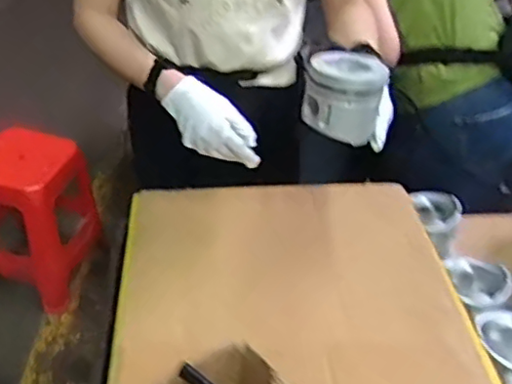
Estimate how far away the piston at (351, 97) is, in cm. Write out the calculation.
Opposite edges: (347, 50), (347, 144)
True size ≈ 13.2 cm
Size in the image = 144 - 50 = 94 px
Focal length ≈ 600 px
Depth = focal length × true size / size in the image = 600 × 13.2 / 94 = 84.3 cm
